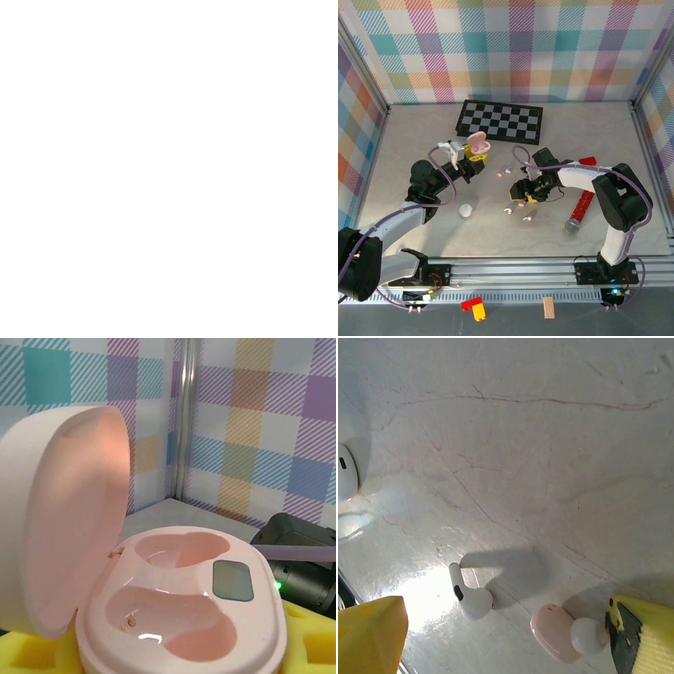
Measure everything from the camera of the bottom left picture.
Tell me the distance from the camera to pixel (43, 404). (in metres) A rough figure will do.
0.57 m.
Depth comparison between pixel (66, 412) and pixel (222, 556): which is farther?
Pixel (222, 556).
If you measured from the camera, would pixel (100, 535) or pixel (47, 589) be closer?
Pixel (47, 589).
